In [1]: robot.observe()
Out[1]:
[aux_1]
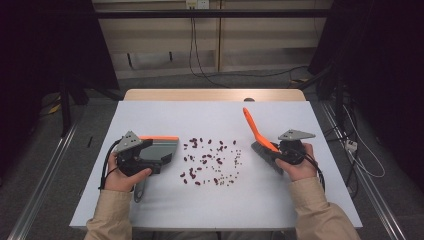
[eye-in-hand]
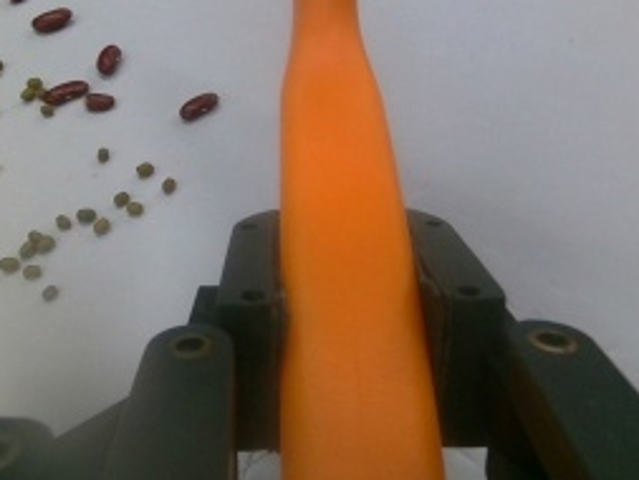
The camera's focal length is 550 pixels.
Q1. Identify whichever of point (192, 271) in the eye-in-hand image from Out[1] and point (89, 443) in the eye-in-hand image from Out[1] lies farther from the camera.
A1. point (192, 271) in the eye-in-hand image from Out[1]

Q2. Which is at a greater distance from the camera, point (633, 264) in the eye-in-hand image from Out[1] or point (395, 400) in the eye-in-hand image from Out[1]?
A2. Looks like point (633, 264) in the eye-in-hand image from Out[1].

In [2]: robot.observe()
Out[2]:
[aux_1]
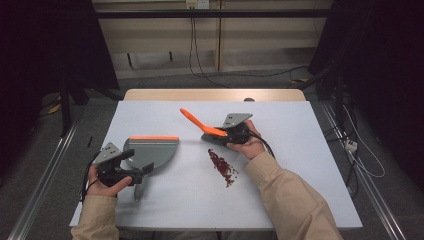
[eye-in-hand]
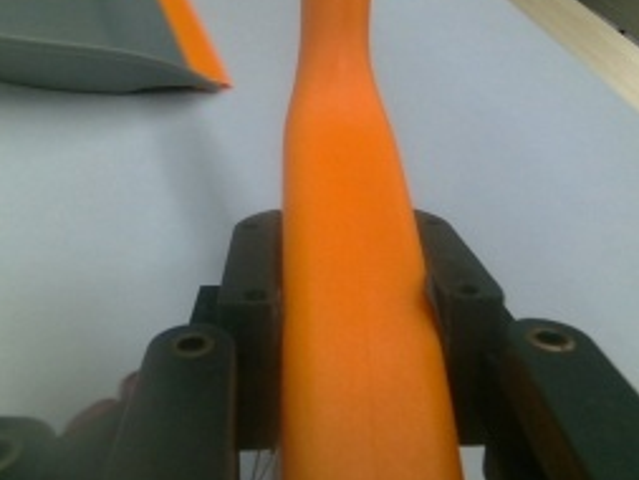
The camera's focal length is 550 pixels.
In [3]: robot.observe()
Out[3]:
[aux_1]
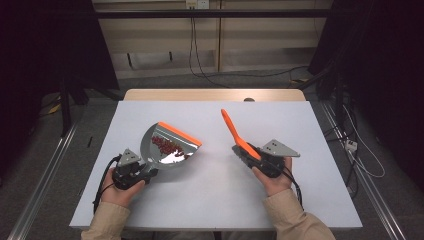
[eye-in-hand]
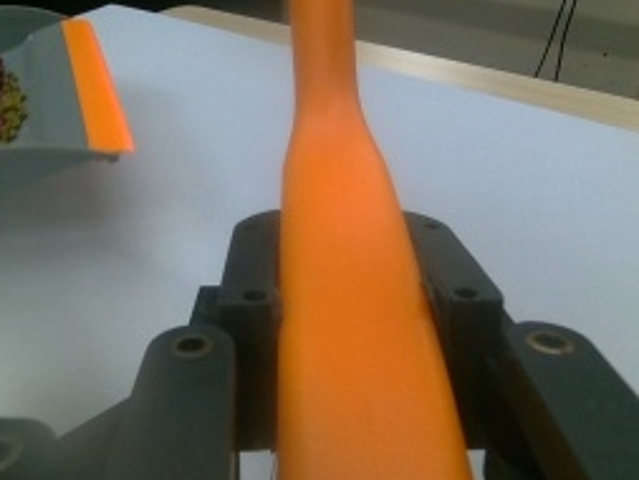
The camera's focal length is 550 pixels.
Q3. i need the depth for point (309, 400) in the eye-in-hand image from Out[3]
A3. I'd estimate 7.1 cm.

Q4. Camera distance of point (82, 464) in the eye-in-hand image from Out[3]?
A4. Close to 6.1 cm.

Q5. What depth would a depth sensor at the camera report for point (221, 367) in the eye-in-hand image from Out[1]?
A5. I'd say 6.6 cm.

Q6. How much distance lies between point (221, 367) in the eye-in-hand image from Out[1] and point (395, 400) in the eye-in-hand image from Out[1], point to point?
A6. My estimate is 2.3 cm.

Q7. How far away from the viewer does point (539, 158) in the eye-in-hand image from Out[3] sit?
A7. Around 30.9 cm.

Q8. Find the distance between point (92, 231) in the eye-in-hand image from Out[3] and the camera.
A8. The depth is 25.6 cm.

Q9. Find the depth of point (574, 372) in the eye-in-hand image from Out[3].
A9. That's 6.6 cm.

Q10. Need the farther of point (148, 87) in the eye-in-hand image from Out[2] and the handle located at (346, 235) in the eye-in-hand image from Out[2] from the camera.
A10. The more distant is point (148, 87) in the eye-in-hand image from Out[2].

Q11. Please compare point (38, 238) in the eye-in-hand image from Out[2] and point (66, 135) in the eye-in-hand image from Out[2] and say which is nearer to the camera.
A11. Point (38, 238) in the eye-in-hand image from Out[2] is closer to the camera.

